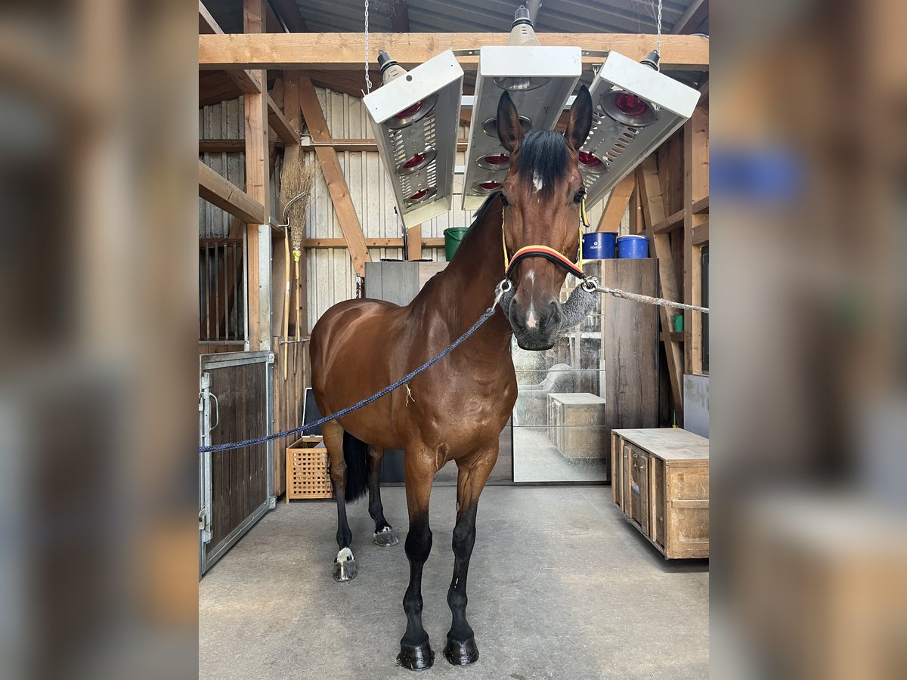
> What is the true length of the bay horse, not its size in pixels? Reply in plain English.
Taking its longest dimension, the bay horse measures about 6.8 ft.
> When you look at this photo, can you tell me which of the two, the bay horse or the wicker basket, is positioned farther away from the camera that took it? Reply in plain English.
Out of the bay horse and the wicker basket, the one further from the camera is the wicker basket.
> The bay horse — how wide is it in reality? Reply in plain English.
The width across the bay horse works out to 2.3 ft.
> For this image, determine the depth of the wooden rafter at (423,47). Reply in plain English.
The depth of the wooden rafter at (423,47) is 7.9 ft.
